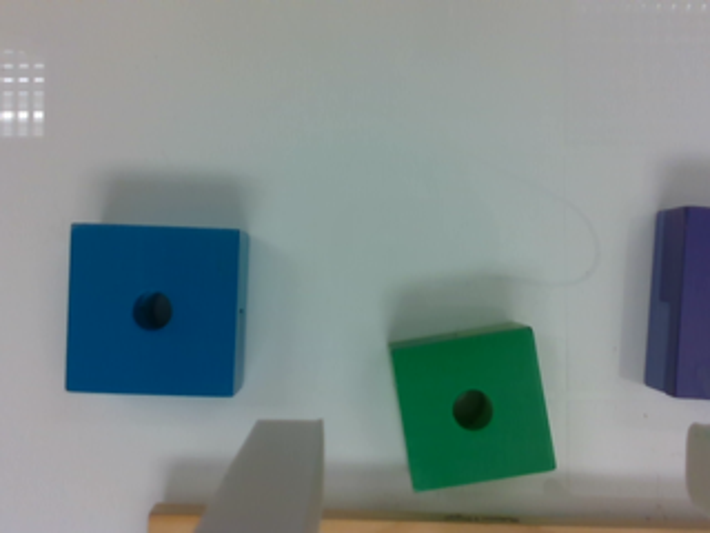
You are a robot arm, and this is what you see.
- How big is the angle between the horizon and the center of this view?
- 90 deg.
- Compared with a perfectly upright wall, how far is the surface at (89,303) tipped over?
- 89 deg.
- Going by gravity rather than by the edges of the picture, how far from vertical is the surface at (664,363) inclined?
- 4 deg.
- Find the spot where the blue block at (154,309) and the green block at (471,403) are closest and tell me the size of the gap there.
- 6.2 centimetres.
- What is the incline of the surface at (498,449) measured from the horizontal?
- 2 deg.
